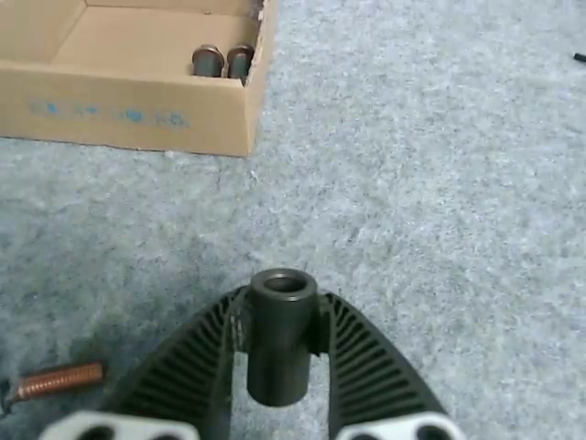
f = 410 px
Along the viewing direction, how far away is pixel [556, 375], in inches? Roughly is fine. It's about 7 inches away.
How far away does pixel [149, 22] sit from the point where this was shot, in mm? I'd estimate 312 millimeters.
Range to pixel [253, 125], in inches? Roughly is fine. Estimated at 9 inches.
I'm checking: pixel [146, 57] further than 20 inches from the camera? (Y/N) N
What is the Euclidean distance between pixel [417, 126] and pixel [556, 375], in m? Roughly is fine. Around 0.16 meters.
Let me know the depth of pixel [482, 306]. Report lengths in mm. The depth is 193 millimeters.
